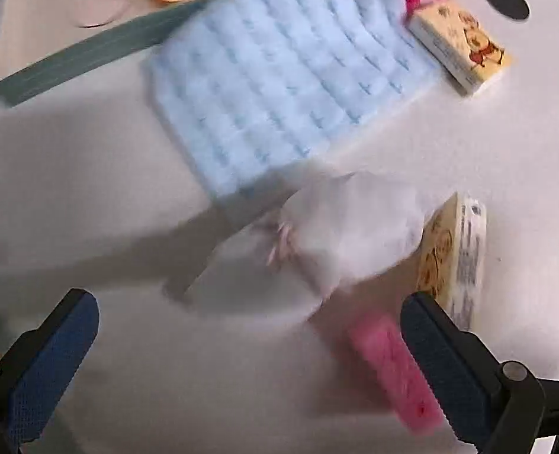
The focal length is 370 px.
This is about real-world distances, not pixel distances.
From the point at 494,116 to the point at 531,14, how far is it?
15.9 cm

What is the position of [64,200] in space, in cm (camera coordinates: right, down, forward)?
(-14.2, -1.4, 21.1)

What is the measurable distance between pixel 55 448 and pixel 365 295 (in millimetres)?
211

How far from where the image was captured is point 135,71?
0.754 feet

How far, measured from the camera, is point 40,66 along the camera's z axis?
198 mm

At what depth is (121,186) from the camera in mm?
215

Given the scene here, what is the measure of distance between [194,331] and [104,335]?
5.7 centimetres

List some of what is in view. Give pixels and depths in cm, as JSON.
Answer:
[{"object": "shallow grey-green tray", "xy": [79, 55], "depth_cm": 20.9}, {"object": "white fluffy toy", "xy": [349, 233], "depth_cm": 15.5}, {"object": "cream printed box", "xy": [458, 257], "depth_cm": 15.9}, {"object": "pink plush block", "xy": [393, 375], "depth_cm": 16.0}]

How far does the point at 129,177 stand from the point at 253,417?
0.166 m

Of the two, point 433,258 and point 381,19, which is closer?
point 433,258

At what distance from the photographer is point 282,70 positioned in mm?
219

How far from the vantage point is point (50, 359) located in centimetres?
7.4

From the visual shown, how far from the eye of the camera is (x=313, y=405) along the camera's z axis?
19.5 cm

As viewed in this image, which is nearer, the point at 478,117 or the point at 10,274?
the point at 10,274

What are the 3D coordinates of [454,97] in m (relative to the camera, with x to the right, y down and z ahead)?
(0.129, -0.090, 0.232)

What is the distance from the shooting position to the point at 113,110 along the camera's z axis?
8.82 inches

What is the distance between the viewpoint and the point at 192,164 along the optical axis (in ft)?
0.716
